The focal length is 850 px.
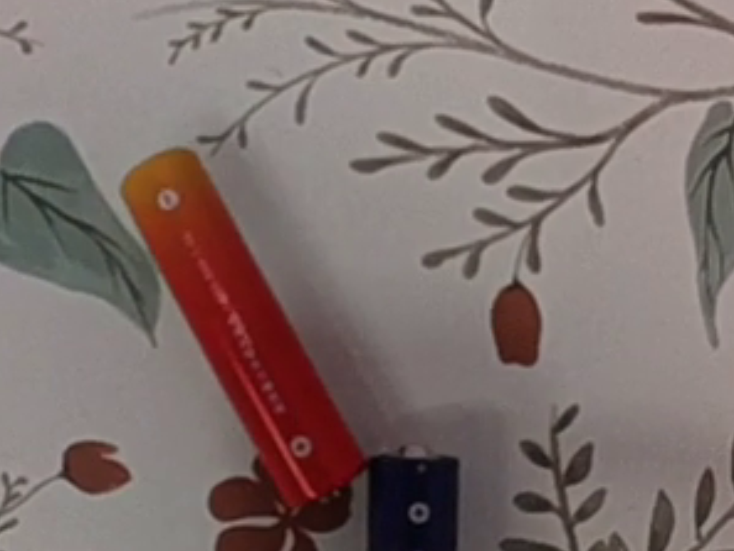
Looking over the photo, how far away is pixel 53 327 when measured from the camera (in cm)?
9.9

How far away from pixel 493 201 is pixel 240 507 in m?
0.05

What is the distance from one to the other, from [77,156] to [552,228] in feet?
0.20

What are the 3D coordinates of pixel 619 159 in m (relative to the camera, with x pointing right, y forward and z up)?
(0.032, 0.104, 0.015)

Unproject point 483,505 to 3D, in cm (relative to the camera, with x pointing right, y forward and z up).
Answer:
(1.4, 9.7, -2.7)

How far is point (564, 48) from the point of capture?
0.11 m

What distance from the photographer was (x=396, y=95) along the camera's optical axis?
0.342 feet

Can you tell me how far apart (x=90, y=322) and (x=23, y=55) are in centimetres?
3.8

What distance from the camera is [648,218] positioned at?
0.10 meters

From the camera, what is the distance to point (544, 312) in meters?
0.10

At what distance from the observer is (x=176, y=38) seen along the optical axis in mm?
105

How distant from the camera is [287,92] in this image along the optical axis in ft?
0.34

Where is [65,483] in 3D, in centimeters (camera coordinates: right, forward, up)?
(-3.7, 9.7, -2.5)

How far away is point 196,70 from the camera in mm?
104

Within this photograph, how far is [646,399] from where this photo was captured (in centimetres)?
9.9

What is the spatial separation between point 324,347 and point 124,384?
0.03 meters

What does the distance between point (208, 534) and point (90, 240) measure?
3.9 cm

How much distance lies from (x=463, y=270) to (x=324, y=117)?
2.5 cm
